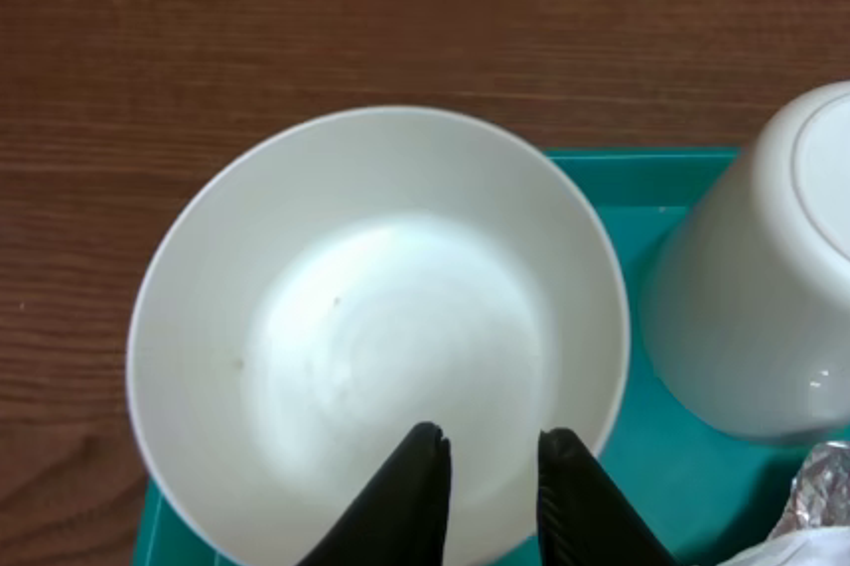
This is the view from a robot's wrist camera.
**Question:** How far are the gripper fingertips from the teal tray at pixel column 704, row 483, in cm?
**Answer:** 11.4 cm

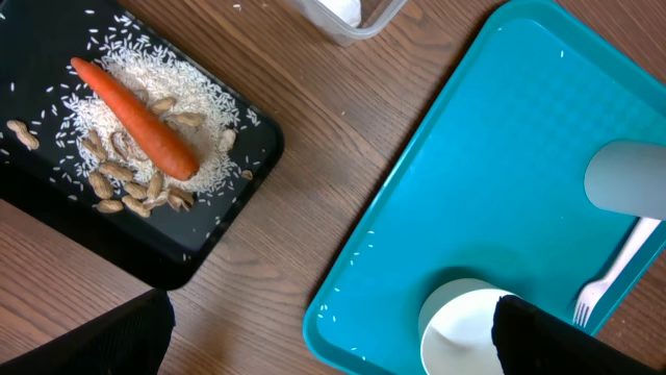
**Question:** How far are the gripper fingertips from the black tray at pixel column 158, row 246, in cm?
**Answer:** 29.0 cm

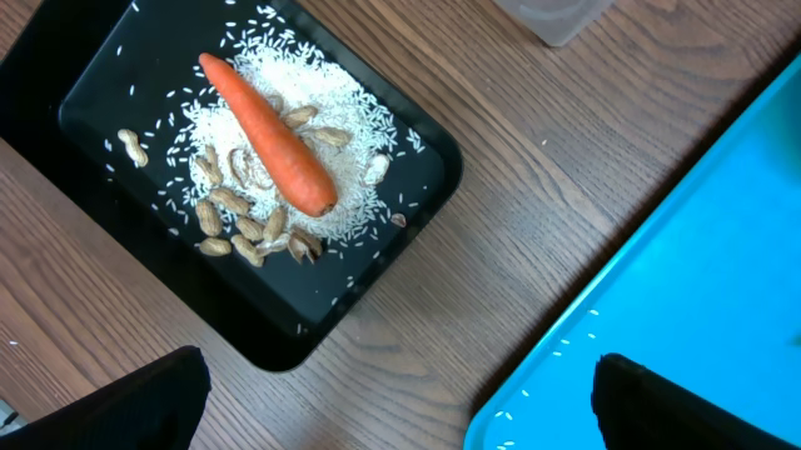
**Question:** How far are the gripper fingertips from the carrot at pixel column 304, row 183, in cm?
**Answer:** 16.4 cm

